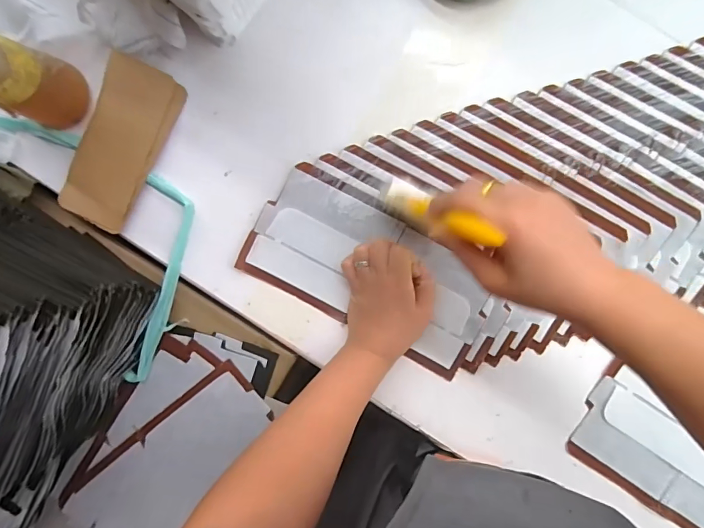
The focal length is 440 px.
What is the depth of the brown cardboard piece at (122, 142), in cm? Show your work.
Endpoints: (152, 67), (82, 216)
Physical span: about 16.4 cm
Span in the image = sqrt((152 - 82)^2 + (216 - 67)^2) = 165 px
Distance from the camera = focal length * physical span / span in the image = 440 * 16.4 / 165 = 43.7 cm
